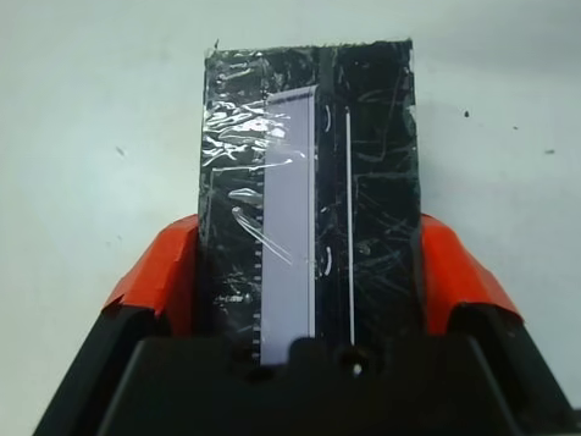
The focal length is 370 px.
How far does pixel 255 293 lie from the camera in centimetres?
9.8

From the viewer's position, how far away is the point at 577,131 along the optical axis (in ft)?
0.477

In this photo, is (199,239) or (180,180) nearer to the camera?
(199,239)

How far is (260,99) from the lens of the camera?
0.114 metres

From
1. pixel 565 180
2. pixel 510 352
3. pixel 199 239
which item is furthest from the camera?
pixel 565 180

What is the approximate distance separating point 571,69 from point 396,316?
0.144m

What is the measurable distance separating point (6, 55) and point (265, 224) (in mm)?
155

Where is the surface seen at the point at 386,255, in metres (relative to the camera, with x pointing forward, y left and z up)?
(0.097, -0.026, -0.010)

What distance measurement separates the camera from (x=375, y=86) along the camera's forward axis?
0.111m

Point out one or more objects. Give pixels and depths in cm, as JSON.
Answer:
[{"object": "lid", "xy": [309, 200], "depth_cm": 10.4}]

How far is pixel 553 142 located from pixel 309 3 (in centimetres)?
12.1

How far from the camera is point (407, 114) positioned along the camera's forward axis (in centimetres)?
10.8

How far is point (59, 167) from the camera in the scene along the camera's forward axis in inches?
5.77

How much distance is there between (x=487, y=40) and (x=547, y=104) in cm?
3.9

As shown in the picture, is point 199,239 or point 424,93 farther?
point 424,93

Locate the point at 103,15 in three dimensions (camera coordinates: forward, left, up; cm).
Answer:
(18.0, 8.5, 9.1)

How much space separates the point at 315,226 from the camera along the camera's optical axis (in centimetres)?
10.2

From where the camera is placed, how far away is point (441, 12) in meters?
0.172
